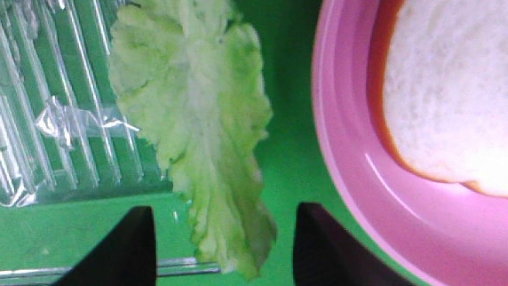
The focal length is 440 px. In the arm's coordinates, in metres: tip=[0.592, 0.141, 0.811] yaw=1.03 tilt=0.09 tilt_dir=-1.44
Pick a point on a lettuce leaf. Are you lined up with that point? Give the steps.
Lettuce leaf: at (165, 55)
Where the gripper would land: (232, 121)
Error right in the picture ≈ -0.027 m
Error up in the picture ≈ 0.032 m
Picture right, in the arm's axes = (cos(yaw), sin(yaw)) = (cos(1.03), sin(1.03)) = (0.515, 0.857)
Picture up, in the arm's axes = (-sin(yaw), cos(yaw)) = (-0.857, 0.515)
Move = error right * picture right + error up * picture up = -0.027 * (0.515, 0.857) + 0.032 * (-0.857, 0.515) = (-0.041, -0.007) m
New position = tip + move = (0.592, 0.141) + (-0.041, -0.007) = (0.551, 0.134) m
Distance to move = sqrt((-0.041)^2 + (-0.007)^2) = 0.042 m
Lined up (within 0.02 m)? 0.042 >= 0.02, so no
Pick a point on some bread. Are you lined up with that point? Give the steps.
Bread: at (438, 75)
Where the gripper would land: (232, 121)
Error right in the picture ≈ 0.072 m
Error up in the picture ≈ 0.032 m
Picture right, in the arm's axes = (cos(yaw), sin(yaw)) = (cos(1.03), sin(1.03)) = (0.515, 0.857)
Picture up, in the arm's axes = (-sin(yaw), cos(yaw)) = (-0.857, 0.515)
Move = error right * picture right + error up * picture up = 0.072 * (0.515, 0.857) + 0.032 * (-0.857, 0.515) = (0.010, 0.078) m
New position = tip + move = (0.592, 0.141) + (0.010, 0.078) = (0.602, 0.219) m
Distance to move = sqrt(0.010^2 + 0.078^2) = 0.079 m
Lined up (within 0.02 m)? 0.079 >= 0.02, so no
